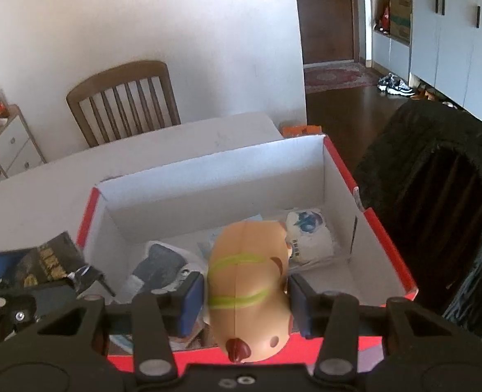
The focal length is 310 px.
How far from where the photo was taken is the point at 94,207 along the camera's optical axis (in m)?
0.32

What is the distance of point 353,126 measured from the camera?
195.1 centimetres

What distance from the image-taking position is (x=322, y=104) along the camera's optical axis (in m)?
2.23

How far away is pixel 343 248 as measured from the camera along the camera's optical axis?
1.087 feet

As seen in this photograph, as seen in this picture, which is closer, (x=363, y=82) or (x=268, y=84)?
(x=268, y=84)

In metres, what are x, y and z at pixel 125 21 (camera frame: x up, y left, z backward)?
(0.682, 0.453, -0.996)

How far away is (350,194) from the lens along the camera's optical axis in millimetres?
276

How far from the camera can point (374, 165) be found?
0.65m

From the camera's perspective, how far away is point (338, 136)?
1879 mm

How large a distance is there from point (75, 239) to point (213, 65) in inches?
38.48

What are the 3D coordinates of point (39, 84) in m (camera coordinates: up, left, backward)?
(0.494, 0.877, -1.059)

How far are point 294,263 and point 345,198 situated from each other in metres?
0.08

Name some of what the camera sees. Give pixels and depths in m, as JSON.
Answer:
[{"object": "white pouch", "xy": [309, 236], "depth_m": 0.310}, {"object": "red box", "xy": [390, 252], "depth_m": 0.213}, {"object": "wooden chair", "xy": [122, 100], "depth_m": 1.197}, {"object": "tan toy animal", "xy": [248, 289], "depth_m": 0.126}]

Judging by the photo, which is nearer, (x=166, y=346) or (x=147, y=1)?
(x=166, y=346)

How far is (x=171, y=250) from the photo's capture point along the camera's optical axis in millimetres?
313

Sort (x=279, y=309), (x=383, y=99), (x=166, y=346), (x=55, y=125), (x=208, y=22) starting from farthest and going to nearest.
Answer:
(x=383, y=99) → (x=55, y=125) → (x=208, y=22) → (x=279, y=309) → (x=166, y=346)

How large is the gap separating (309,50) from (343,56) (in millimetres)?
396

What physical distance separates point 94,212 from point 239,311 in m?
0.25
